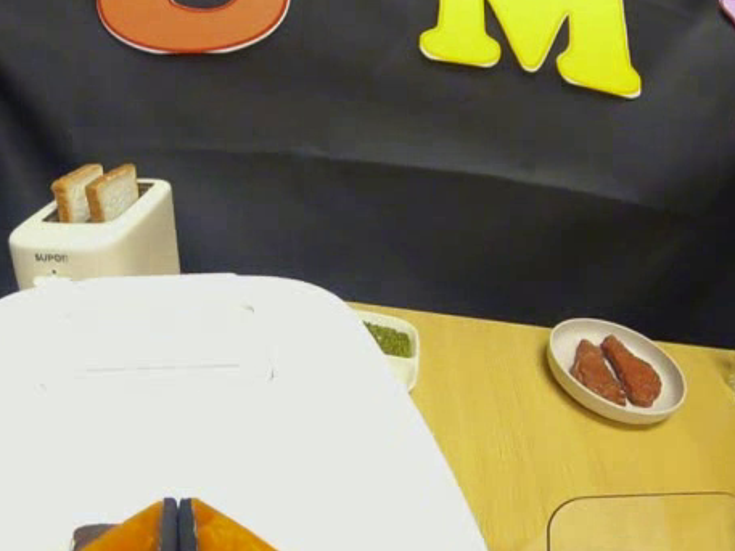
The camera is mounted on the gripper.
What's the range from the camera to the spot at (504, 76)? -> Approximately 65.4 centimeters.
Checking: how far is the spot at (438, 293) from my camera right now? -> It's 78.0 centimeters away.
the depth at the spot at (283, 199)? -> Depth: 69.1 centimeters.
At what distance from the camera does the spot at (579, 424) appear? -> Close to 49.0 centimeters.
Which is further into the scene, the spot at (143, 191) or the spot at (415, 206)? -> Farther: the spot at (415, 206)
How far would I have to move to get from the spot at (415, 206) to the spot at (438, 293) in a straight line? -> 15.5 centimeters or so.
Need depth of the spot at (483, 445) from the camera. -> Estimated at 44.6 centimeters.
